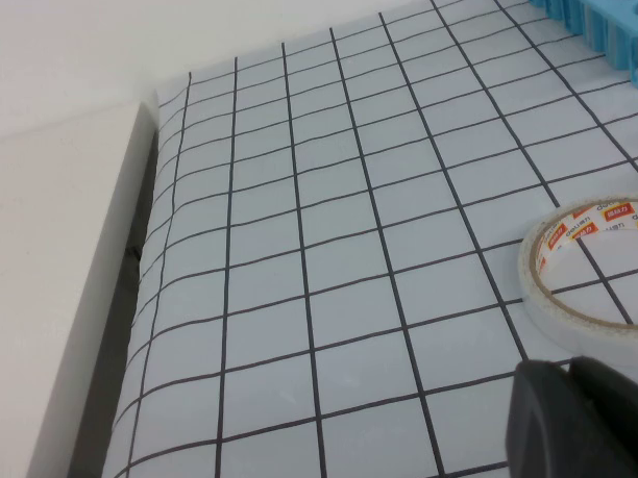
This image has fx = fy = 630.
(1) what is distance of the spot at (76, 206) to the camera
Tell me briefly.
Solution: 52.6 cm from the camera.
(2) quick q: the spot at (604, 449) under 10 cm from the cam? (Y/N)
Solution: Y.
(3) How far is the spot at (82, 234) to the spot at (76, 206)? Tell me briefly.
Solution: Just about 4.5 cm.
(4) Is the gap between the camera and the spot at (367, 75) smaller than 30 cm? (Y/N)
Solution: N.
(5) Which has the larger depth value, the spot at (0, 437) or the spot at (13, 50)? Tell me briefly.
Solution: The farther one is the spot at (13, 50).
(6) Please give distance of the spot at (13, 50) from the spot at (566, 347). Tell me briefly.
Solution: Roughly 57.7 cm in a straight line.
(7) Which is further off, the spot at (82, 234) or the spot at (566, 347)? Tell me briefly.
Solution: The spot at (82, 234) is the more distant one.
